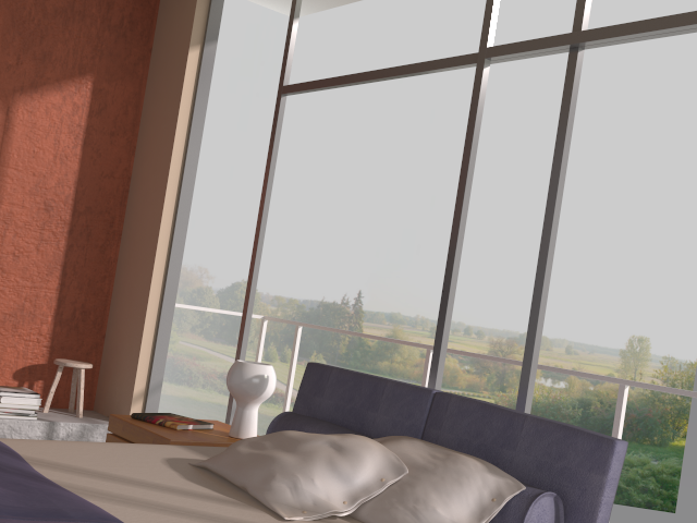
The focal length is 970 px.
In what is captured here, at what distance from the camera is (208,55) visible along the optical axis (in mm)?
6403

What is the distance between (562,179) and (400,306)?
63.4 ft

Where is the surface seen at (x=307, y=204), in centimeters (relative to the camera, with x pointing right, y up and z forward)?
(-97, 137, 2335)

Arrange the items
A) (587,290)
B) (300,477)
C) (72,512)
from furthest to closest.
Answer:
(587,290) → (300,477) → (72,512)

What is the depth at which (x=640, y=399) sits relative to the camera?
22625mm

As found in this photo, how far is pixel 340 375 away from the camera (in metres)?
3.98

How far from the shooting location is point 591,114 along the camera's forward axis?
23.1 meters

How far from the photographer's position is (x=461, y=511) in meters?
2.83

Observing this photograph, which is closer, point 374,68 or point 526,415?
point 526,415

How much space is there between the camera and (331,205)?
23.3m

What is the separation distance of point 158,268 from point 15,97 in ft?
4.59

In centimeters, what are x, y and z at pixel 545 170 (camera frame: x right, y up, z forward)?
(473, 219, 2309)

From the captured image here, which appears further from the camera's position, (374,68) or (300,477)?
(374,68)

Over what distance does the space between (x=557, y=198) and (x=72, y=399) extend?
3.91 m

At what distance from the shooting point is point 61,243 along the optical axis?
651 centimetres

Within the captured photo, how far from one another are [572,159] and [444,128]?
3161 mm

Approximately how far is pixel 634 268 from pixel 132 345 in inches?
726

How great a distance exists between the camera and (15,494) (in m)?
2.54

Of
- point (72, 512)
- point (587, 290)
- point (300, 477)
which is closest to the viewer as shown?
point (72, 512)

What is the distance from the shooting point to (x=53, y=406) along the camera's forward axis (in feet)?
21.4

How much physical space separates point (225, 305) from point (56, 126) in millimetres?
16977

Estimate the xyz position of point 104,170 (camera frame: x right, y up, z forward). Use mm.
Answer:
(-1646, 612, 6659)
